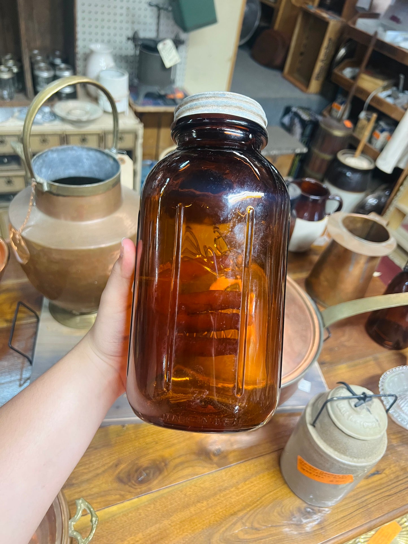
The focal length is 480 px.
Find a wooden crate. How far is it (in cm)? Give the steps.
Pixel: (312, 48)
Endpoints: (302, 89), (322, 10)
Apparent size = sqrt((322 - 302)^2 + (89 - 10)^2) = 81 px
Real size: about 32.5 cm
Depth = focal length * real size / apparent size = 480 * 32.5 / 81 = 192.6 cm
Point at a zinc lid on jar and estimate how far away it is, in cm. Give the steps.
Pixel: (222, 106)
Endpoints: (179, 104), (263, 110)
Apparent size = sqrt((263 - 179)^2 + (110 - 104)^2) = 84 px
Real size: about 7.4 cm
Depth = focal length * real size / apparent size = 480 * 7.4 / 84 = 42.3 cm
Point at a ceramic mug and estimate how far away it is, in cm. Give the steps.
Pixel: (311, 213)
Endpoints: (301, 251), (319, 181)
Apparent size = sqrt((319 - 301)^2 + (251 - 181)^2) = 72 px
Real size: about 12.8 cm
Depth = focal length * real size / apparent size = 480 * 12.8 / 72 = 85.3 cm
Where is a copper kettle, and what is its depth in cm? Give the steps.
Pixel: (72, 217)
Endpoints: (69, 326), (74, 75)
Apparent size = sqrt((74 - 69)^2 + (326 - 75)^2) = 251 px
Real size: about 30.9 cm
Depth = focal length * real size / apparent size = 480 * 30.9 / 251 = 59.1 cm
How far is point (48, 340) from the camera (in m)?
0.665
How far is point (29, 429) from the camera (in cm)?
45.6
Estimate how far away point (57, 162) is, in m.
0.643
